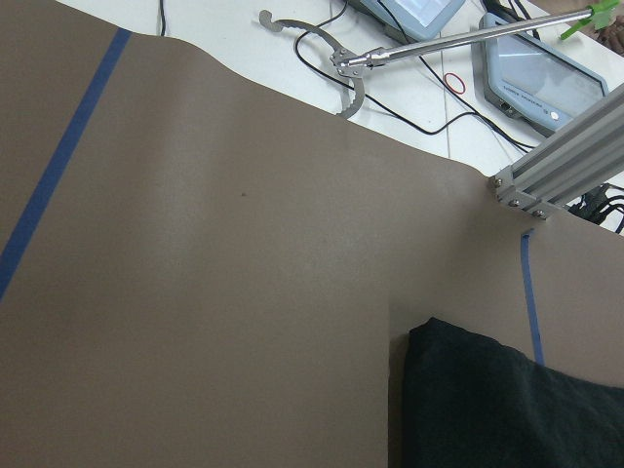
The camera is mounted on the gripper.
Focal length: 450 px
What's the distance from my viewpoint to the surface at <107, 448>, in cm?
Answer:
approx. 23.4 cm
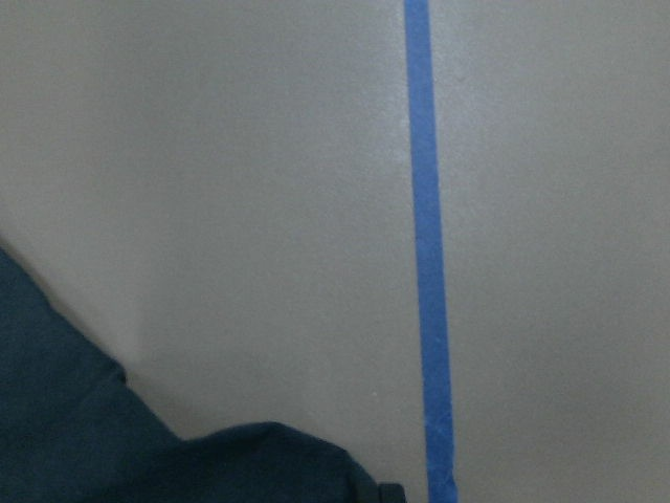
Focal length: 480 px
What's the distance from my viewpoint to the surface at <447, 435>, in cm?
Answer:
approx. 18.8 cm
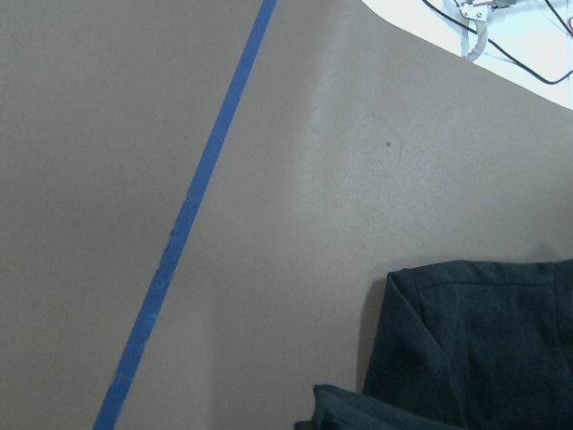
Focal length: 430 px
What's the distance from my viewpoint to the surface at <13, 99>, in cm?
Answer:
approx. 25.7 cm
